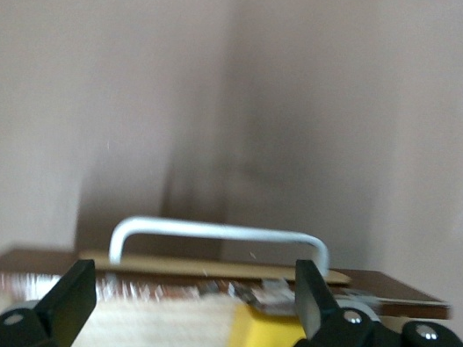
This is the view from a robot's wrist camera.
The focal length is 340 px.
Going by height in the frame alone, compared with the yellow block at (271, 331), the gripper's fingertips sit higher.
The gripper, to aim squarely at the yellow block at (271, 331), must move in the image down.
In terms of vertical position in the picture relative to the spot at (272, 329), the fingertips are further up.
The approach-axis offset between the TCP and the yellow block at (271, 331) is 7cm.
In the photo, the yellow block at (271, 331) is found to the right of the gripper.
